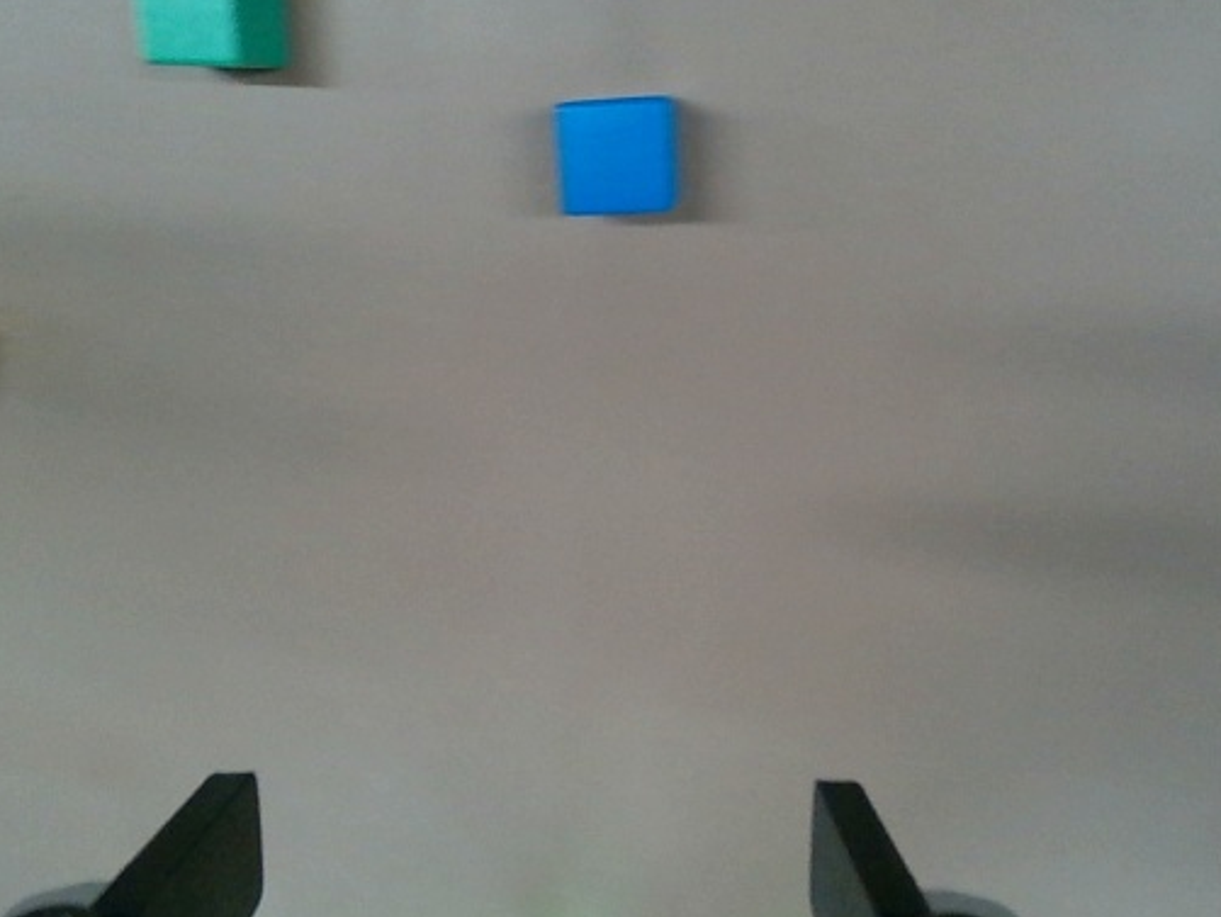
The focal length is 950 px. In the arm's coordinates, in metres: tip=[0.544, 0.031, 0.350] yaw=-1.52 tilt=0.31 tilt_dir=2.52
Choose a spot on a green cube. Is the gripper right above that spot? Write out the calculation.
Green cube: at (210, 6)
Where the gripper would land: (712, 339)
Gap right in the picture ≈ -0.227 m
Gap up in the picture ≈ 0.161 m
Picture right, in the arm's axes = (cos(yaw), sin(yaw)) = (cos(-1.52), sin(-1.52)) = (0.051, -0.999)
Picture up, in the arm's axes = (-sin(yaw), cos(yaw)) = (0.999, 0.051)
Move = gap right × picture right + gap up × picture up = -0.227 × (0.051, -0.999) + 0.161 × (0.999, 0.051) = (0.149, 0.235) m
Goal = tip + move = (0.544, 0.031) + (0.149, 0.235) = (0.693, 0.266) m
Distance to move = √(0.149² + 0.235²) = 0.278 m
Lined up (within 0.02 m)? 0.278 ≥ 0.02, so no
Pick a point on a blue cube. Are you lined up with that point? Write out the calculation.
Blue cube: at (616, 144)
Where the gripper would land: (712, 339)
Gap right in the picture ≈ -0.041 m
Gap up in the picture ≈ 0.098 m
Picture right, in the arm's axes = (cos(yaw), sin(yaw)) = (cos(-1.52), sin(-1.52)) = (0.051, -0.999)
Picture up, in the arm's axes = (-sin(yaw), cos(yaw)) = (0.999, 0.051)
Move = gap right × picture right + gap up × picture up = -0.041 × (0.051, -0.999) + 0.098 × (0.999, 0.051) = (0.096, 0.046) m
Goal = tip + move = (0.544, 0.031) + (0.096, 0.046) = (0.640, 0.077) m
Distance to move = √(0.096² + 0.046²) = 0.106 m
Lined up (within 0.02 m)? 0.106 ≥ 0.02, so no
